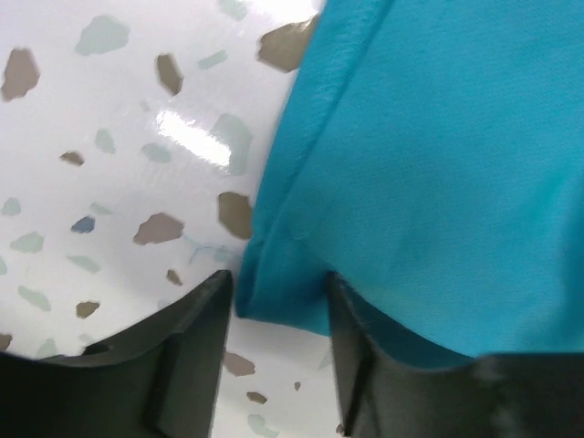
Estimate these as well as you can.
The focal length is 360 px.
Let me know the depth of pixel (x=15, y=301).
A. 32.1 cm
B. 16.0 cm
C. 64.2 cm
B. 16.0 cm

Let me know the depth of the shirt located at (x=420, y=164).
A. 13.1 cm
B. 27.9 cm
A. 13.1 cm

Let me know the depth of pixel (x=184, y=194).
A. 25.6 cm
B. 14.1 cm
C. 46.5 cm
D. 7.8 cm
B. 14.1 cm

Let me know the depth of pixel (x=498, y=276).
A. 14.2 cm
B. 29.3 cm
A. 14.2 cm

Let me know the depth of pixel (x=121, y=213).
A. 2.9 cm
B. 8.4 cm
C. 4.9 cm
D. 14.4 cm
D. 14.4 cm

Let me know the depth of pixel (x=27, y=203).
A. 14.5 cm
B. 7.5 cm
A. 14.5 cm

